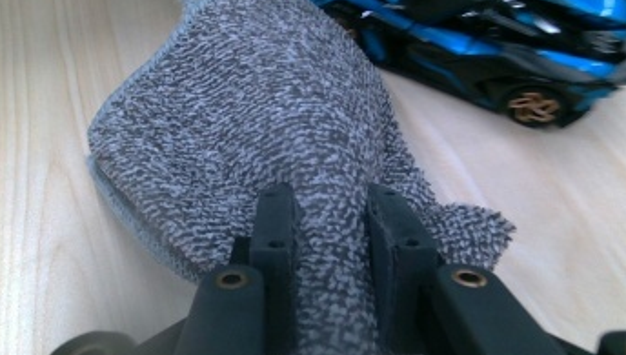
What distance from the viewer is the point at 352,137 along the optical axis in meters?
0.10

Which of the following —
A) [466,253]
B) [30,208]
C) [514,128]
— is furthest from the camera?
[514,128]

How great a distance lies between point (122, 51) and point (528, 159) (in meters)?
0.20

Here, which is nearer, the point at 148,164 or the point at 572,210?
the point at 148,164

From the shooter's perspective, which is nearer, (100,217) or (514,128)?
(100,217)

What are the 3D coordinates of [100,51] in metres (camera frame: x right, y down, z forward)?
(-0.108, -0.064, 0.198)

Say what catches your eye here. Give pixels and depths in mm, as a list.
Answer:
- car (497,37): 163 mm

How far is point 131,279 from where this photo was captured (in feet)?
0.46

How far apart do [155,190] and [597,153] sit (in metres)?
0.17

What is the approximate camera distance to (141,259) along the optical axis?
0.14 metres

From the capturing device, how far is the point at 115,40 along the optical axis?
20.1cm

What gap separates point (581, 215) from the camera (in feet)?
0.51

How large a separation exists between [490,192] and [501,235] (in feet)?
0.24

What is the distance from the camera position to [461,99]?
18.2cm

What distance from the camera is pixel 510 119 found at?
0.17 metres

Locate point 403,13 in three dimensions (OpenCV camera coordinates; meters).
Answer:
(0.038, -0.070, 0.174)

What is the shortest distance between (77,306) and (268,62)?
110mm

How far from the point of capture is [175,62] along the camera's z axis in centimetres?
11.6
